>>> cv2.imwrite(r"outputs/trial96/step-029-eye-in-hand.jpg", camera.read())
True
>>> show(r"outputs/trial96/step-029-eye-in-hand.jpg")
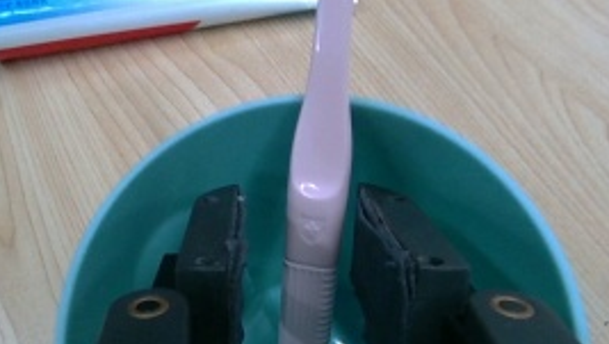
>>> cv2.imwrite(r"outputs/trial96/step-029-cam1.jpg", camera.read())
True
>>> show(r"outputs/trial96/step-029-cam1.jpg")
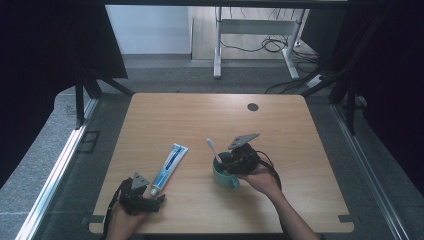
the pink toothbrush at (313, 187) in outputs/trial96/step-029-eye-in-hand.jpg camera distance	3.3 inches
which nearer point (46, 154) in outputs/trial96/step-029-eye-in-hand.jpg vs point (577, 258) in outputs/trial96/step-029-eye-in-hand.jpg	Point (577, 258) in outputs/trial96/step-029-eye-in-hand.jpg
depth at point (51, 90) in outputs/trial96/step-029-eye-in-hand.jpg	9.4 inches
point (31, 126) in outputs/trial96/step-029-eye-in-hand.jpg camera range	9.0 inches
